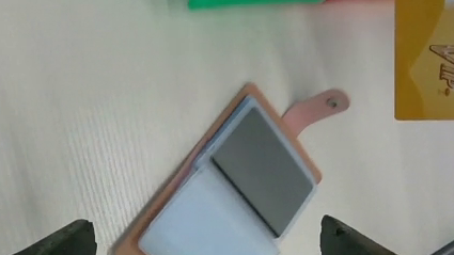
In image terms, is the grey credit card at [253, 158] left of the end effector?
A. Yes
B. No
B.
